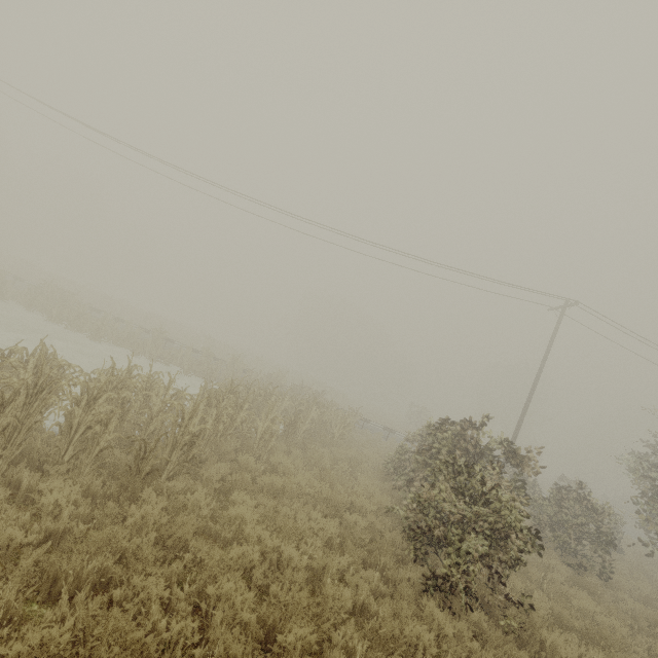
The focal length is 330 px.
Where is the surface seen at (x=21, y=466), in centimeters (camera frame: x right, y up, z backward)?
(-476, -212, -509)

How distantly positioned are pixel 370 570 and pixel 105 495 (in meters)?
4.80

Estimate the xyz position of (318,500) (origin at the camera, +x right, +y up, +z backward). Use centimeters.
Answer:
(-27, -424, -815)

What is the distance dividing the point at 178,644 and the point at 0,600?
1729mm

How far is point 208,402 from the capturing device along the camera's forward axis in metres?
9.07

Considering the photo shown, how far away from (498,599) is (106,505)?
734 cm

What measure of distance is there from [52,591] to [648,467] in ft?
60.1

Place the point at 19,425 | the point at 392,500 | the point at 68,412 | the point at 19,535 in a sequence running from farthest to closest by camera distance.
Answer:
the point at 392,500, the point at 68,412, the point at 19,425, the point at 19,535

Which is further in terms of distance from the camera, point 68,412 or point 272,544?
point 68,412

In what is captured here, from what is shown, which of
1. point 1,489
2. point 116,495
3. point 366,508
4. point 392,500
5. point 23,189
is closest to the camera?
point 1,489

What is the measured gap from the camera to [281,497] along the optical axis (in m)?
7.85

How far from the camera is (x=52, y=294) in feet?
71.0

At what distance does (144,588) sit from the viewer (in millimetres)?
3873

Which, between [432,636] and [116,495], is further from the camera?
[116,495]

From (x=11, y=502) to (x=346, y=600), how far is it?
503 cm

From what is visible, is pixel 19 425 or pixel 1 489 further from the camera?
pixel 19 425

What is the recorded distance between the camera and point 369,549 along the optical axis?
285 inches

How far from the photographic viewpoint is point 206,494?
21.7ft

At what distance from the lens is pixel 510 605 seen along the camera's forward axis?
274 inches

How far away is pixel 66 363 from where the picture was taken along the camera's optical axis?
677 centimetres

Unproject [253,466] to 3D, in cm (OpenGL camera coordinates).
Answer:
(-189, -343, -822)

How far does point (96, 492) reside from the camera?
17.6 feet
